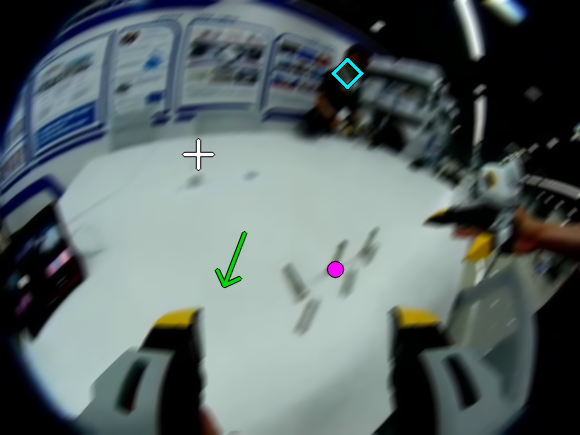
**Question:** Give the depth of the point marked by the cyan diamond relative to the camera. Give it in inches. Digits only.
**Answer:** 47.2

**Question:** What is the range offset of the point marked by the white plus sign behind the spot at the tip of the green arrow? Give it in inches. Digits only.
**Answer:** 15.0

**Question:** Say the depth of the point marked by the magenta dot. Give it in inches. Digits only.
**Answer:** 12.3

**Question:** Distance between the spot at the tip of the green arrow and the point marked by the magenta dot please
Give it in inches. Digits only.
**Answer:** 7.1

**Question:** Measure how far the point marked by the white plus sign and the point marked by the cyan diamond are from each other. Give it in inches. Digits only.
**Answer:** 54.6

